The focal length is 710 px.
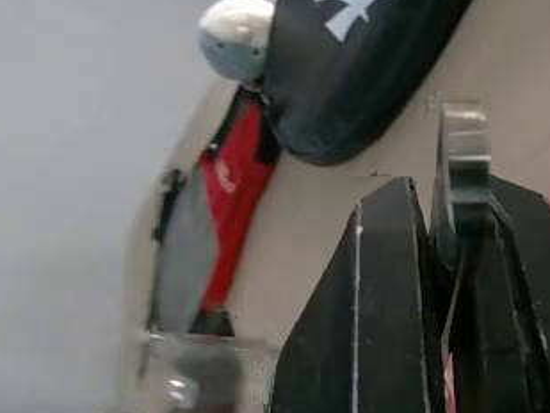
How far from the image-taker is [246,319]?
1.891ft

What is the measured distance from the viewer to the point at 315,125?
1.549ft

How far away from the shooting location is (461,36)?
374 millimetres

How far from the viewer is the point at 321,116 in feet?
1.52

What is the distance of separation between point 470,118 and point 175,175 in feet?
2.60

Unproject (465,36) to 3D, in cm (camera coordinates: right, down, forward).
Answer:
(10.4, -9.3, 37.0)

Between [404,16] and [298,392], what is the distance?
0.35 metres

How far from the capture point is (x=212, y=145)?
69.3cm

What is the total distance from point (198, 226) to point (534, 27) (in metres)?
0.43

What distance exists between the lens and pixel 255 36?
22.98 inches

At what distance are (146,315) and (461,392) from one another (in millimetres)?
784

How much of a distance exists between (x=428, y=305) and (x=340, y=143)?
1.268 feet

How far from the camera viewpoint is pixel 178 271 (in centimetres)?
71.2

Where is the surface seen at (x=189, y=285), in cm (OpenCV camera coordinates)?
(-7.6, 7.1, 67.0)

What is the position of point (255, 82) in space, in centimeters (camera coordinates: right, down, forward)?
(-1.6, -10.7, 60.3)

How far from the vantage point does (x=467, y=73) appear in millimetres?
364

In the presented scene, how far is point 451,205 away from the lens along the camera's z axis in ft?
0.23

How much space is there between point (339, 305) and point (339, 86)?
384 millimetres
